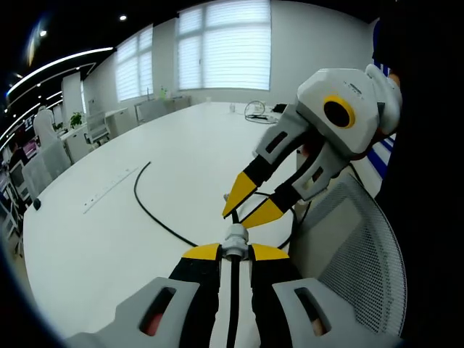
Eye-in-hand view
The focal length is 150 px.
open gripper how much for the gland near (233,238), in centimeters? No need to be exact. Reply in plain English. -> The breadth of the gland near (233,238) is about 2 cm.
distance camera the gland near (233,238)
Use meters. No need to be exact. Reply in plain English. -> From the viewpoint of this photo, the gland near (233,238) is 0.12 m away.
